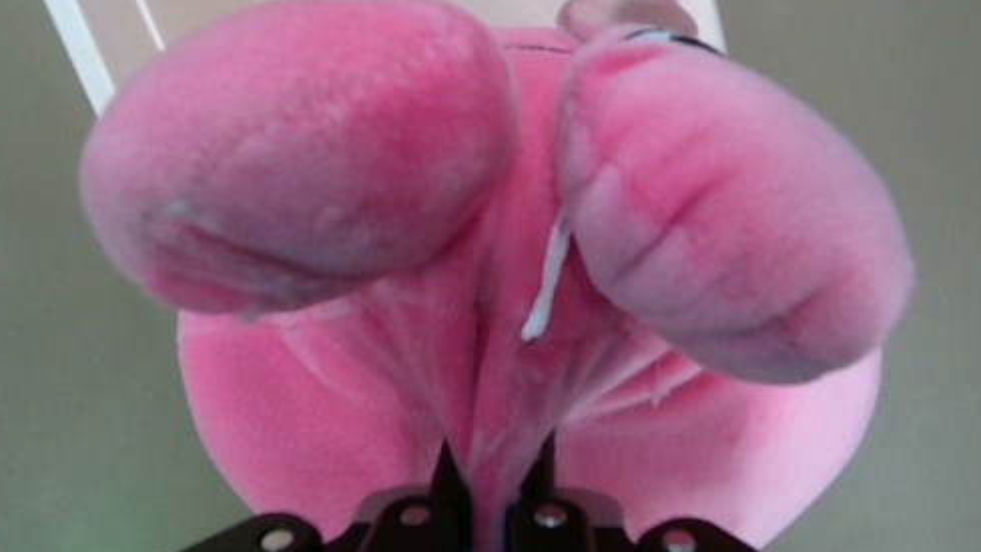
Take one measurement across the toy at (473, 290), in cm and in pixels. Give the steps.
Real size ≈ 17.0 cm
Edges: (201, 431), (814, 115)
Size in pixels = √((814 - 201)² + (431 - 115)²) = 690 px
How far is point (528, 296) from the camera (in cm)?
16.0
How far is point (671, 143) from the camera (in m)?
0.15
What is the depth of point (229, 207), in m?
0.14
